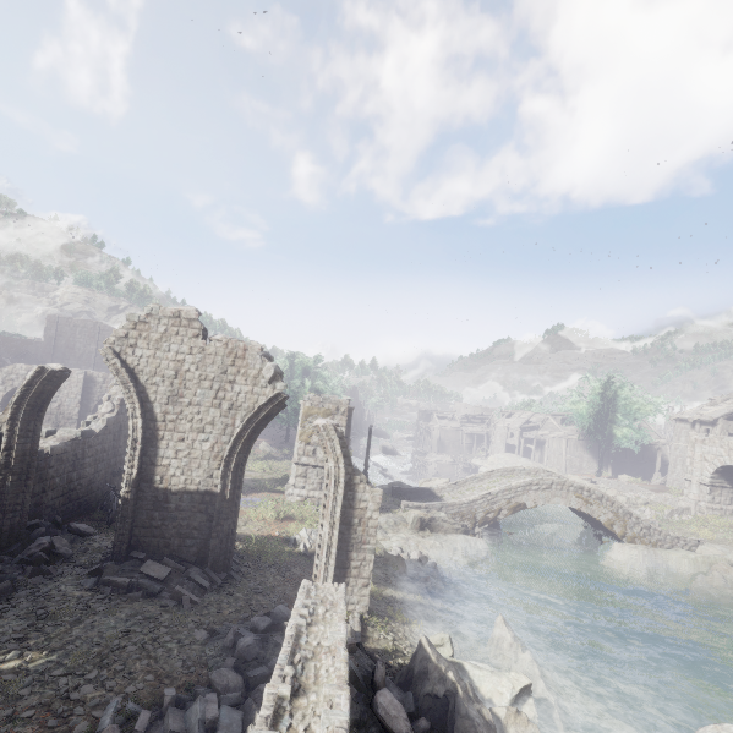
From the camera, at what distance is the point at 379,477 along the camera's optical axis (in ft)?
142

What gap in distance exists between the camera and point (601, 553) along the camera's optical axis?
82.9 feet

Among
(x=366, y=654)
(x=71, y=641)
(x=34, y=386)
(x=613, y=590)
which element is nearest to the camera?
(x=71, y=641)

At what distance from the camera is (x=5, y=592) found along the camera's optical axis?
8.98m

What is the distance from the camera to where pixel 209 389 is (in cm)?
1152

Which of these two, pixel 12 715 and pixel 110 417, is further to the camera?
pixel 110 417

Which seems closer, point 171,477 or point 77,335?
point 171,477

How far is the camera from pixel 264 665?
306 inches

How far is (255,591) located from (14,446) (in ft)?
25.9

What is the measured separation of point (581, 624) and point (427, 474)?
41.4m

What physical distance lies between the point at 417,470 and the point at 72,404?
139ft

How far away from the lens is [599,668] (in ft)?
46.1

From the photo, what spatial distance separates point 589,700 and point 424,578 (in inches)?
252

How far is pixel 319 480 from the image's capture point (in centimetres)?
2198

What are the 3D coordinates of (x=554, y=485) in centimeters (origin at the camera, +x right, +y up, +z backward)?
(1201, -767, -2509)

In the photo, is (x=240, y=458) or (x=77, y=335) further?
(x=77, y=335)

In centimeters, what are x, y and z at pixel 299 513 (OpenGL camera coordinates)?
(-326, -712, -1863)

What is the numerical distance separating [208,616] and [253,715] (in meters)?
3.99

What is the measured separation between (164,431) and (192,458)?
1.13m

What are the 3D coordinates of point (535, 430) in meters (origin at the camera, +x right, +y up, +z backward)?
(29.84, -11.51, -69.71)

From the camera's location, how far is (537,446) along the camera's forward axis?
6373cm

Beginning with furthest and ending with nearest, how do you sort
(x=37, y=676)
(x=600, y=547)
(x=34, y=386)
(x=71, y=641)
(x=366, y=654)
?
(x=600, y=547) → (x=34, y=386) → (x=366, y=654) → (x=71, y=641) → (x=37, y=676)

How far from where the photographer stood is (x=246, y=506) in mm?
19316
